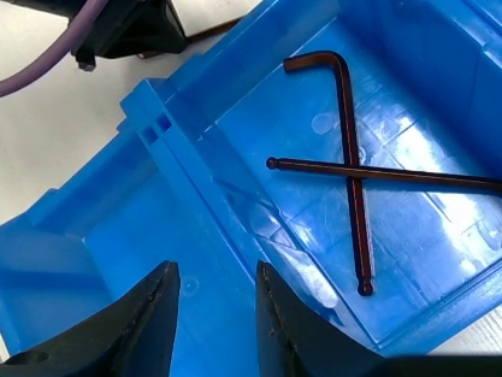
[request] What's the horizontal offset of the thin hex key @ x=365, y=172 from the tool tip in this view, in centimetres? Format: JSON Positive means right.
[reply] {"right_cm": 9.0}
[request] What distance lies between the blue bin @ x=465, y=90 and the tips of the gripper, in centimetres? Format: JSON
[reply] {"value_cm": 18.3}
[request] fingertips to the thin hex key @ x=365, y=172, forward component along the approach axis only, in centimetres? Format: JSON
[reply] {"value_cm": 13.8}
